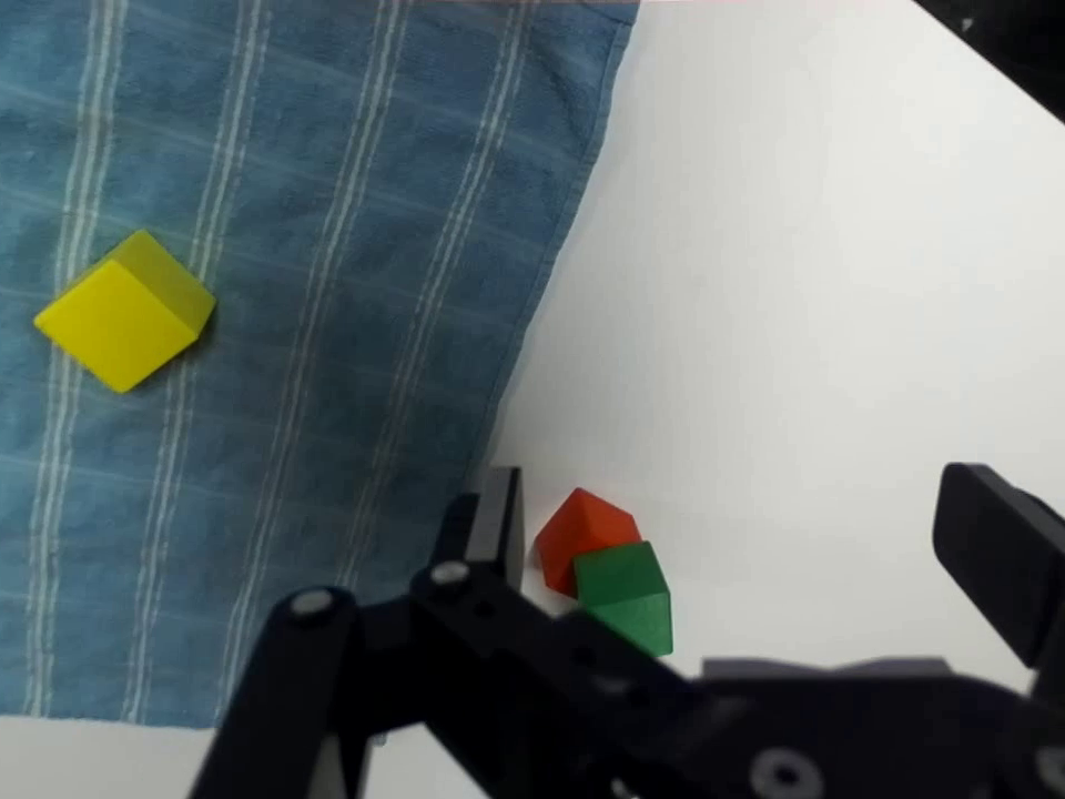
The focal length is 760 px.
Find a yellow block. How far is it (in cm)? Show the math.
Location: (123, 317)
Edges: (78, 362), (185, 267)
Apparent size = √((185 - 78)² + (362 - 267)²) = 143 px
Real size ≈ 6.6 cm
Depth = focal length × real size / apparent size = 760 × 6.6 / 143 = 35.1 cm
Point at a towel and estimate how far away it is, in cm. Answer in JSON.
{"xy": [342, 276], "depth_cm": 40.5}
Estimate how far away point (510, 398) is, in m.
0.468
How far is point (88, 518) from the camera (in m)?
0.445
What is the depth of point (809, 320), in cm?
47.9
